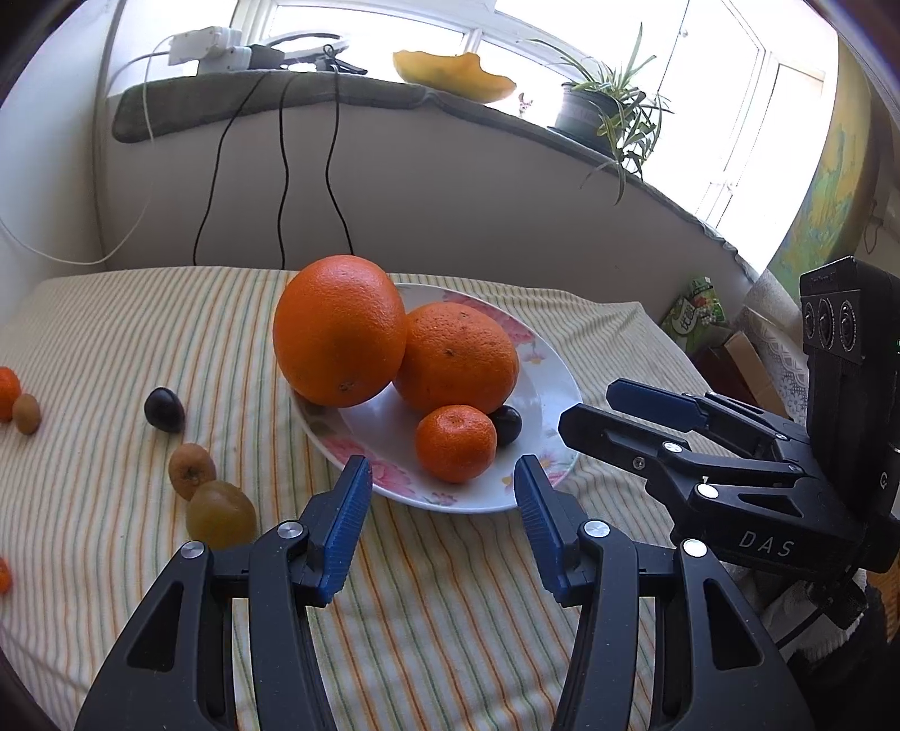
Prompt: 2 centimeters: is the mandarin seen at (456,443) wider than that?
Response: yes

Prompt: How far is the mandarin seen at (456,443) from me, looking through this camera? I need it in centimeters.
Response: Its depth is about 14.6 centimeters.

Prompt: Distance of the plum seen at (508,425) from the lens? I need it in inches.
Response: 7.5 inches.

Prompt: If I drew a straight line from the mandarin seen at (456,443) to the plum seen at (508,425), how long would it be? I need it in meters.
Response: I get 0.054 meters.

